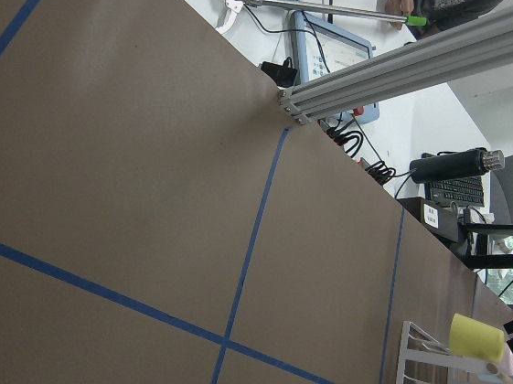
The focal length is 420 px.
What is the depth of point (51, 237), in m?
0.43
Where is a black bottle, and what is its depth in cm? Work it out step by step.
Pixel: (474, 162)
Edge pixels: (455, 153), (459, 177)
Apparent size = √((459 − 455)² + (177 − 153)²) = 24 px
Physical size ≈ 6.6 cm
Distance = focal length × physical size / apparent size = 420 × 6.6 / 24 = 115.5 cm
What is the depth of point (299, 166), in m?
0.71
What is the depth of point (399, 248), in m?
0.90
